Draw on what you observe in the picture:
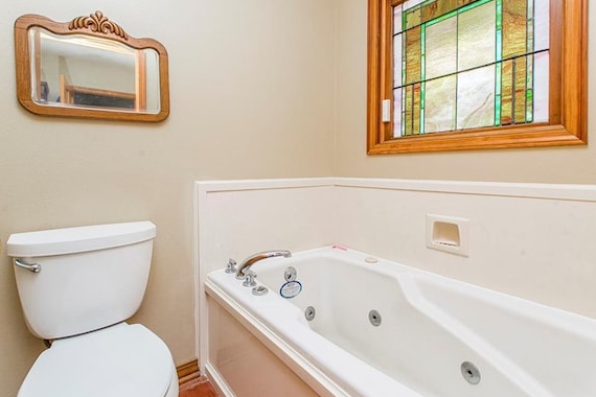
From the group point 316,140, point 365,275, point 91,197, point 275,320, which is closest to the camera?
point 275,320

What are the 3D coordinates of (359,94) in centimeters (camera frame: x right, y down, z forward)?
(33, -56, 181)

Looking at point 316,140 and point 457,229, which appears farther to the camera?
point 316,140

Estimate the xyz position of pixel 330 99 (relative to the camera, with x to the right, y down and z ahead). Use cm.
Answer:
(19, -57, 194)

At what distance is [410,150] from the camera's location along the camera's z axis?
5.12 feet

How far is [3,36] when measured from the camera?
42.9 inches

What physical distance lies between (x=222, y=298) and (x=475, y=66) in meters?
1.40

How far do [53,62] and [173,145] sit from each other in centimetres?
49

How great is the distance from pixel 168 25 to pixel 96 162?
651mm

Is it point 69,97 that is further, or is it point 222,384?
point 222,384

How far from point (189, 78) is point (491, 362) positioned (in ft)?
5.19

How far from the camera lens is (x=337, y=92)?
194 cm

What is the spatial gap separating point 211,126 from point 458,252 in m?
1.20

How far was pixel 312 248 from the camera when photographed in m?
1.89

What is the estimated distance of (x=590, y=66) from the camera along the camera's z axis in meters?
1.07

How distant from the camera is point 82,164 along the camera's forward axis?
4.06 ft

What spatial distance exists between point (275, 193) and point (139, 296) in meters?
0.79

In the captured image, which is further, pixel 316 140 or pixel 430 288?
pixel 316 140

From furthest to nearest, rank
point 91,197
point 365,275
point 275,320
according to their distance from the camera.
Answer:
point 365,275
point 91,197
point 275,320

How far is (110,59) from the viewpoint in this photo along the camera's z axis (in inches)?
50.0

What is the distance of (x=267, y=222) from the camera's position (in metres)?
1.71

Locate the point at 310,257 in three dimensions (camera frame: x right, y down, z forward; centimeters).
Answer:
(6, 31, 174)

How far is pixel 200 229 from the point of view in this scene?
4.93 ft
